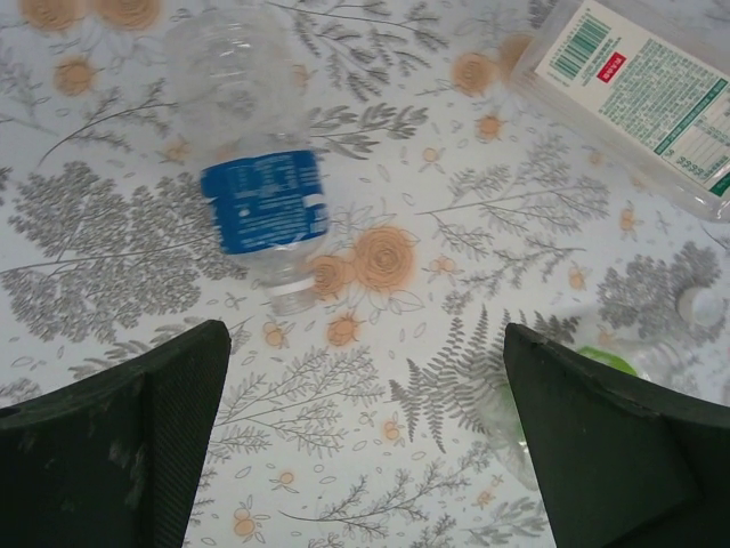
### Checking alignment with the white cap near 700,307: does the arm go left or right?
right

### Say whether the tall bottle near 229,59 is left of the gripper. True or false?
True.

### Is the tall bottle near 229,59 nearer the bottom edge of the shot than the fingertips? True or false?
False.

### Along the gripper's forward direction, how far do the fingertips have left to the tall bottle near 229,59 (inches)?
7.7

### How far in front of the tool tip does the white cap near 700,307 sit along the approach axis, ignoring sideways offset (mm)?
130

